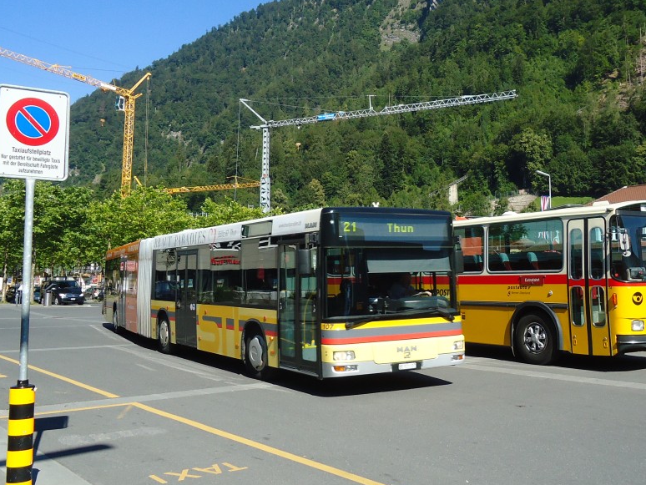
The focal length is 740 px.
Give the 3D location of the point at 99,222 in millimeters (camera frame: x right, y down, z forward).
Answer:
(-18588, -1718, 62490)

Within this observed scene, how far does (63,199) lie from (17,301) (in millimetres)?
14086

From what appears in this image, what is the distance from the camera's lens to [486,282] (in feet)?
52.5

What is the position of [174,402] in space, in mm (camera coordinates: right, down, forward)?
(-2179, 2357, 11164)

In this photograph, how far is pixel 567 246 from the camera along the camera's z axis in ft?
46.1

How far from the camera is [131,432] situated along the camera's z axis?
29.9ft

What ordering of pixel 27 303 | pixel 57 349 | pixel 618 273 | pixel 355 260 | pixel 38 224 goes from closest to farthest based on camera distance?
pixel 27 303 < pixel 355 260 < pixel 618 273 < pixel 57 349 < pixel 38 224

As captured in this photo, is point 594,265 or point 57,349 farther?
point 57,349

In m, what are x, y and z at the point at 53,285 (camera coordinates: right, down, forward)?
(-18.56, 2.95, 52.16)

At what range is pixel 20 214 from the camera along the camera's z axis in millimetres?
59588

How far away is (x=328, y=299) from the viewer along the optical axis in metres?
10.9

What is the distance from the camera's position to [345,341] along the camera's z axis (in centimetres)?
1070

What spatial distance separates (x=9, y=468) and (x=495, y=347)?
1365 centimetres

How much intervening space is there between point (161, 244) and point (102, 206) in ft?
160

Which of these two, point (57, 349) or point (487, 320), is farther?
point (57, 349)

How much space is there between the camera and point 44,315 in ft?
122

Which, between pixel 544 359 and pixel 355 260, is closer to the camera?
pixel 355 260

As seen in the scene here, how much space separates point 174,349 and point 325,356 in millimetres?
9084

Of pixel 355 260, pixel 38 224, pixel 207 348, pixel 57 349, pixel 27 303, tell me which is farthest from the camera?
pixel 38 224

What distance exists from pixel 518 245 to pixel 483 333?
7.28ft

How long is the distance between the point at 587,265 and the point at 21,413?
10498 mm

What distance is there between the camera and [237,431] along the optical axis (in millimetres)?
8978

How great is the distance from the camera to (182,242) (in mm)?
17096
